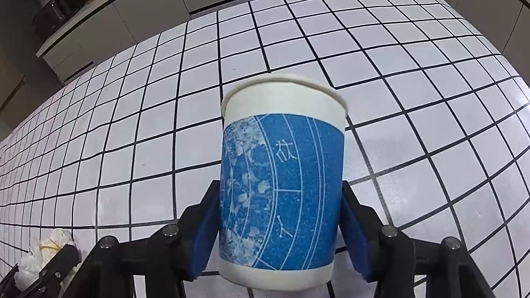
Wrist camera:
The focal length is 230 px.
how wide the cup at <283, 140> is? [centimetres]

5.5 cm

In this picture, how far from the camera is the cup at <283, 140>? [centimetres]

9.2 cm

